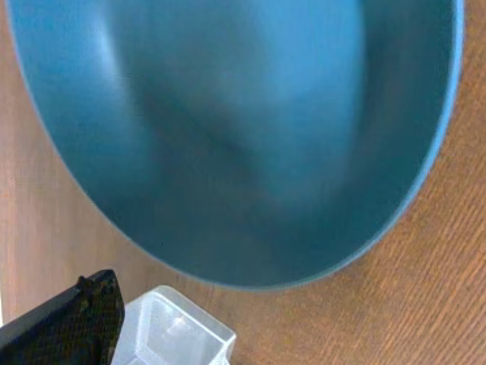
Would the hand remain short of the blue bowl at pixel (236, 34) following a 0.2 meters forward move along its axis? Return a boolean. false
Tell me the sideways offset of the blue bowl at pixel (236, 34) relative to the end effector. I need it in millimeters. left 33 millimeters
